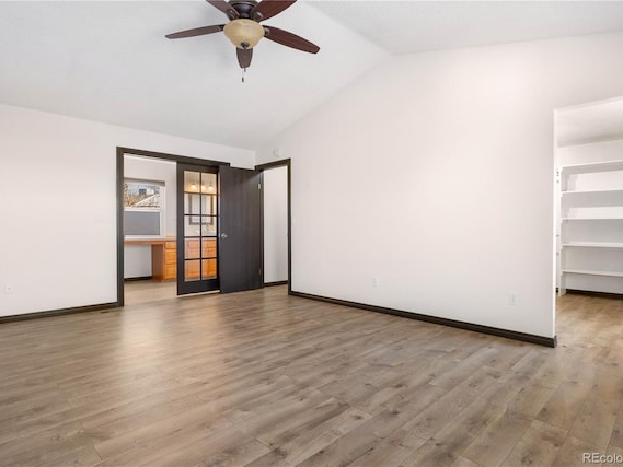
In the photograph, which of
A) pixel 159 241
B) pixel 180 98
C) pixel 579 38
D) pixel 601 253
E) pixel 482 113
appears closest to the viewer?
pixel 579 38

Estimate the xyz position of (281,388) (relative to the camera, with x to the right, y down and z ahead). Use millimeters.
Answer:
(-200, 1041, 2334)

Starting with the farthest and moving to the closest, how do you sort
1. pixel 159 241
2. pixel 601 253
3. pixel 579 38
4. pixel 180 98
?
pixel 159 241 > pixel 601 253 > pixel 180 98 > pixel 579 38

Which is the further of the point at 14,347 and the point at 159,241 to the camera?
the point at 159,241

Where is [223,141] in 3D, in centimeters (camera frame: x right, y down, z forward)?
(-144, -151, 570)

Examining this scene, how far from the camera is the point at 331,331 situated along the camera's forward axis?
3621 mm

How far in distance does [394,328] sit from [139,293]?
4.29 meters

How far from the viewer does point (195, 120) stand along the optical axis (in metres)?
4.91

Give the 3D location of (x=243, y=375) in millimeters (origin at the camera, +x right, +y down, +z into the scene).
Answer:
(-496, 1036, 2528)

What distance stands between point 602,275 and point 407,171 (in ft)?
12.1

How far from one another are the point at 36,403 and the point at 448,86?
4.48 meters

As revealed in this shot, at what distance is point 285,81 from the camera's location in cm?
447

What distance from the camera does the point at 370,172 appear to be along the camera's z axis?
14.9ft

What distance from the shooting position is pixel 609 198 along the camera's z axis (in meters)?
5.63

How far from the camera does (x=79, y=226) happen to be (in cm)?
439

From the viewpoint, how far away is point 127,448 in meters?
1.67

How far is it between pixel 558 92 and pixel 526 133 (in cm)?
41

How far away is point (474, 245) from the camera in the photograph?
3.69m

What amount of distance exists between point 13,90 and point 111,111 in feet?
3.08

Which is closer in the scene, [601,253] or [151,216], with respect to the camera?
[601,253]

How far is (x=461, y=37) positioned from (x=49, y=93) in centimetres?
439

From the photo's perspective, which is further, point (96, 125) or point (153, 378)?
point (96, 125)

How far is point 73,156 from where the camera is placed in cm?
434
